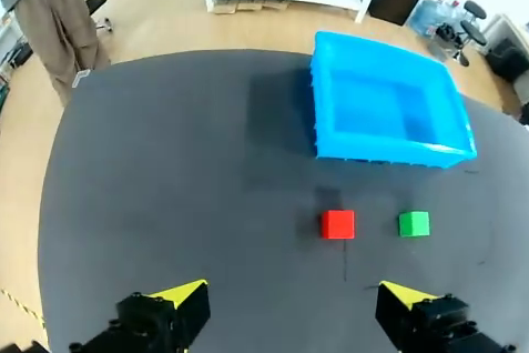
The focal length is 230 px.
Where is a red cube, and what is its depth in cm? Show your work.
Pixel: (337, 222)
Opposite edges: (338, 210), (338, 239)
Apparent size = 239 - 210 = 29 px
Real size ≈ 3.1 cm
Distance = focal length × real size / apparent size = 230 × 3.1 / 29 = 24.6 cm
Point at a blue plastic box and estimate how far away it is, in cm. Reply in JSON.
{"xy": [388, 104], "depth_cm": 31.7}
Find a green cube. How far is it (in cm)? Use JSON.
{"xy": [413, 222], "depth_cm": 25.6}
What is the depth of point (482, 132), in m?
0.353
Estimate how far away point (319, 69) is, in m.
0.237
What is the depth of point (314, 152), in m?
0.288
